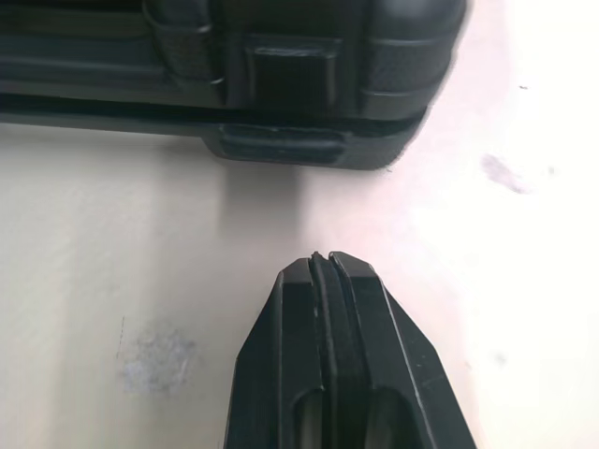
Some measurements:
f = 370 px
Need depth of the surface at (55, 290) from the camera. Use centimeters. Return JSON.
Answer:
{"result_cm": 11.1}
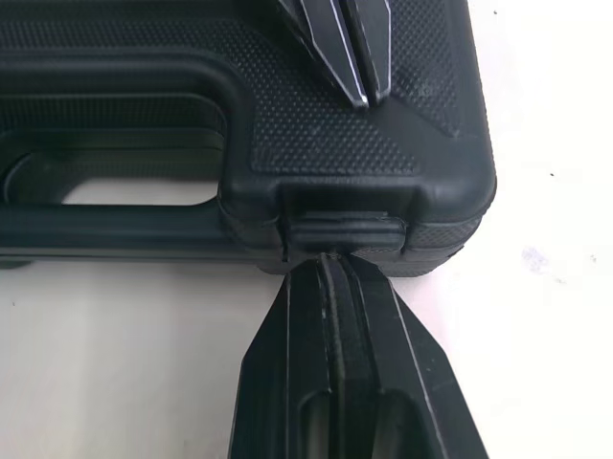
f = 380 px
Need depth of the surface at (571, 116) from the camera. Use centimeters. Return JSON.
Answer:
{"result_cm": 14.1}
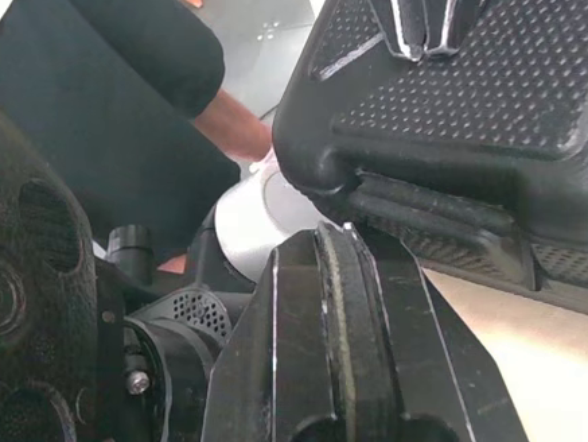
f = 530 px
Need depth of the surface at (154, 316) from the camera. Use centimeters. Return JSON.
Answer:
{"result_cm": 25.6}
